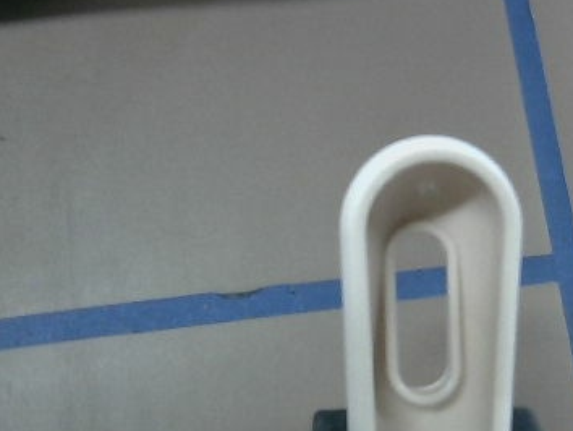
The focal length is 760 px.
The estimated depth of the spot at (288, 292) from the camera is 246 millimeters.
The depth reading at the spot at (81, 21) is 273 millimeters.
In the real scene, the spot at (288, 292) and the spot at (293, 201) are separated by 31 millimeters, point to point.
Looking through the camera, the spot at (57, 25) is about 273 millimeters away.
